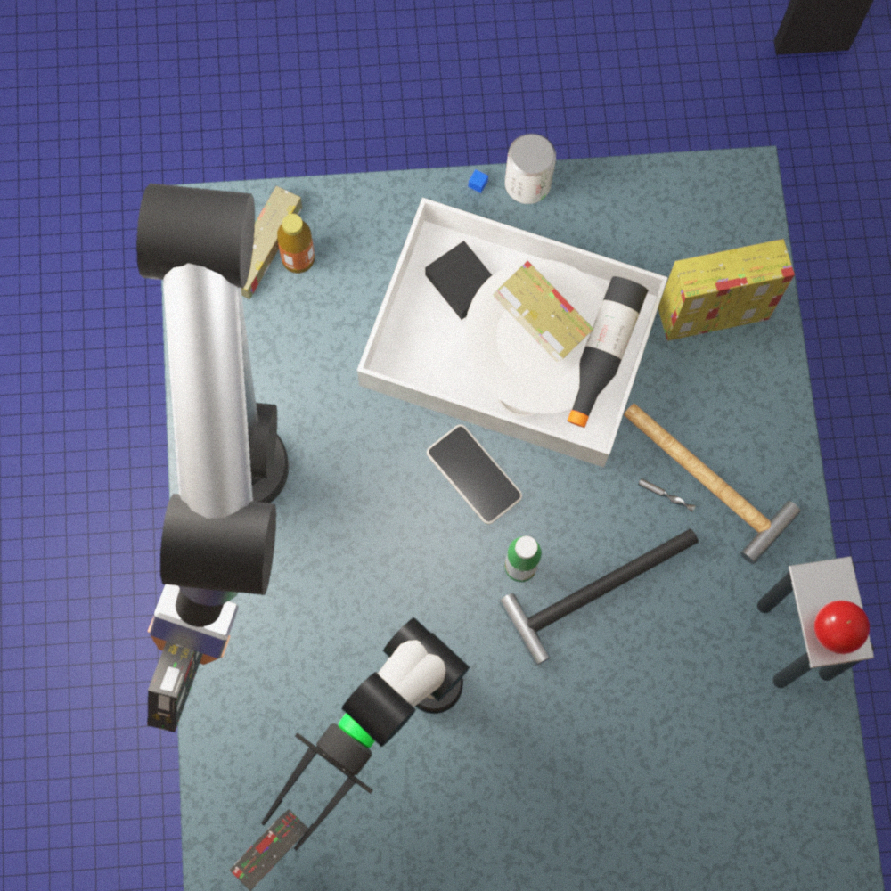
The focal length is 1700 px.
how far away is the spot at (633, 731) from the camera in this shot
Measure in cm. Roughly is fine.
251
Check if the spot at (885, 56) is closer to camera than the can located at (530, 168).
No
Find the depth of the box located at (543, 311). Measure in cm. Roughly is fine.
253
